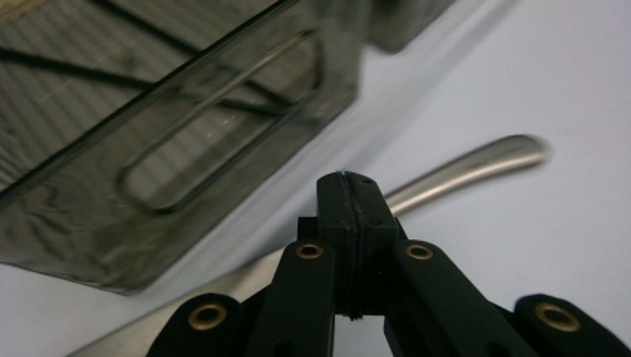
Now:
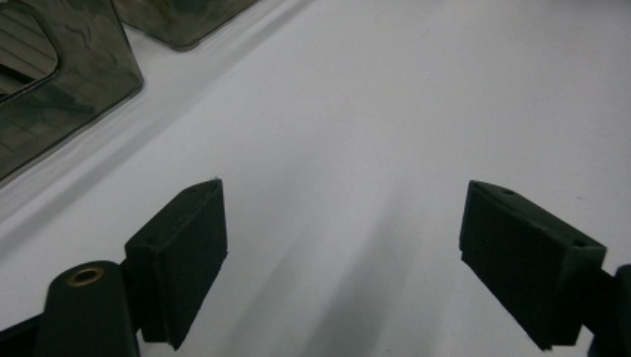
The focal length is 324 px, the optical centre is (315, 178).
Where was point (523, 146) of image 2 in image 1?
out of view
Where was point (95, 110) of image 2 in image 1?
[321, 123]
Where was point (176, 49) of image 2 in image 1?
[386, 52]
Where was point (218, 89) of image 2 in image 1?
[436, 103]
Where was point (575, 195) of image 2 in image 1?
out of view
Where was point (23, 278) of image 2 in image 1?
hidden
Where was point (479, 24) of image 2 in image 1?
out of view
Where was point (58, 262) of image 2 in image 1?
hidden
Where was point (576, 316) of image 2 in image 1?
on the gripper
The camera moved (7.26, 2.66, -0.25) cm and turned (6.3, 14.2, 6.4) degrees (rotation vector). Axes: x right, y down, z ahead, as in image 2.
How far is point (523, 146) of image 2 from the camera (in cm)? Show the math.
Same point in image 1: out of view, so can't triangulate
Depth by eye ≈ 18.2 cm
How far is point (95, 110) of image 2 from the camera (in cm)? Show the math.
Same point in image 1: (321, 123)
Lens distortion: small
With the camera's turn undone = (321, 123) rotated by (-6.3, -14.2, -6.4) degrees = (236, 162)
Parallax in x = 236 − 95 = 141 px
Pixels from centre = 236 − 315 = -79 px
Depth = (focal length × move right − pixels from centre × move ahead) / parallax = (324 × 7.26 − (-79) × (-0.25)) / 141 = (2352.24 − 19.75) / 141 = 2332.49 / 141 = 16.5 cm
